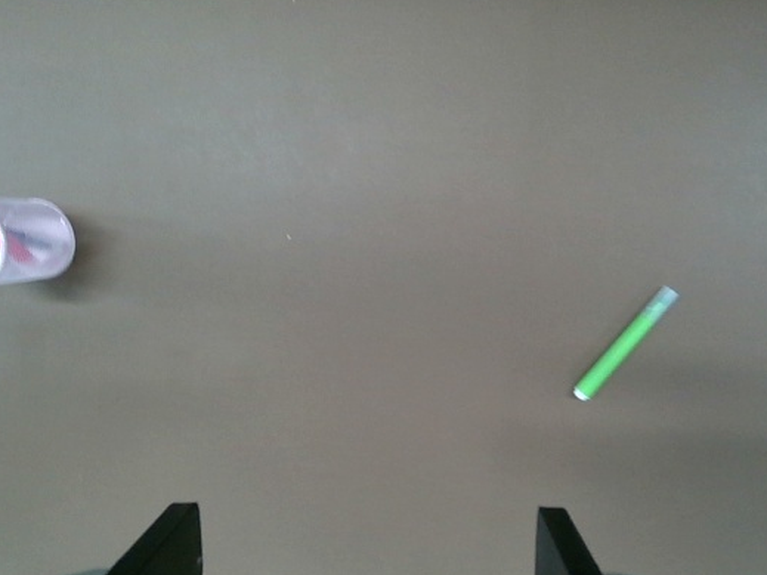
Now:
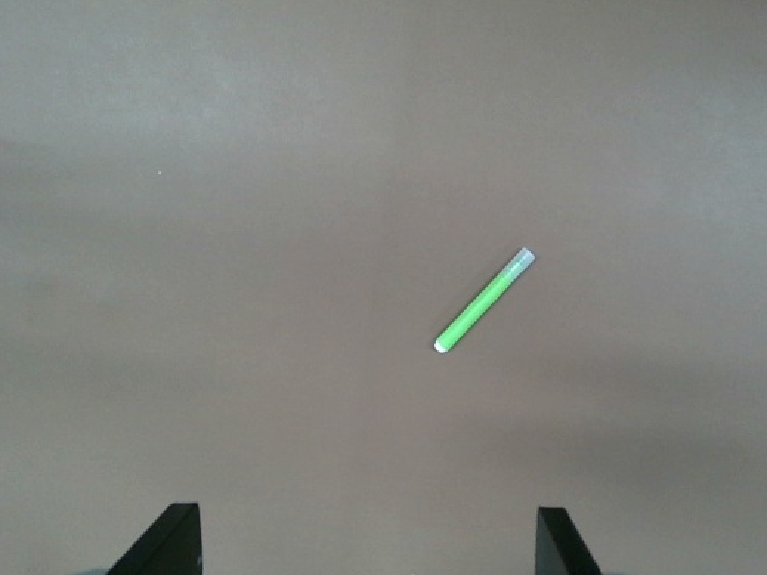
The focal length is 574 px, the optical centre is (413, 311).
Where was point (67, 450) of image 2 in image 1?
[205, 513]
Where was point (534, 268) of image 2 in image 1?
[677, 306]
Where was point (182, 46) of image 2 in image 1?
[307, 113]
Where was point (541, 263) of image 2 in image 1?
[684, 301]
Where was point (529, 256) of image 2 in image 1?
[672, 294]
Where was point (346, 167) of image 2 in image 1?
[474, 217]
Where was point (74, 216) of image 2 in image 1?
[208, 284]
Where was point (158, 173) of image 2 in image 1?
[287, 237]
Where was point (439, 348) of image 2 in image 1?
[579, 395]
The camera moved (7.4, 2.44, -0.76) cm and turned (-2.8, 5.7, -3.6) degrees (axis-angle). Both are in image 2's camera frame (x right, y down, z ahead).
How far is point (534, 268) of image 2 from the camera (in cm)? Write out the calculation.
Same point in image 1: (677, 306)
Lens distortion: small
With the camera's turn undone = (677, 306) rotated by (2.8, -5.7, 3.6) degrees = (612, 293)
Parallax in x = 612 - 534 = 78 px
Pixels from centre = 612 - 413 = 199 px
Depth = (focal length * move right - pixels from centre * move ahead) / parallax = (574 * 7.4 - 199 * (-0.76)) / 78 = (4247.6 - (-151.24)) / 78 = 4398.84 / 78 = 56.4 cm
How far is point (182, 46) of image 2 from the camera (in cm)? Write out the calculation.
Same point in image 1: (307, 113)
Lens distortion: small
With the camera's turn undone = (307, 113) rotated by (2.8, -5.7, 3.6) degrees = (258, 68)
Parallax in x = 258 - 182 = 76 px
Pixels from centre = 258 - 413 = -155 px
Depth = (focal length * move right - pixels from centre * move ahead) / parallax = (574 * 7.4 - (-155) * (-0.76)) / 76 = (4247.6 - 117.8) / 76 = 4129.8 / 76 = 54.3 cm
